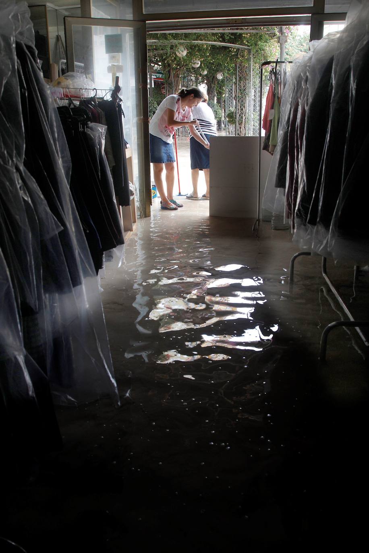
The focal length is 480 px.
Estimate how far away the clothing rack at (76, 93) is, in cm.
296.1
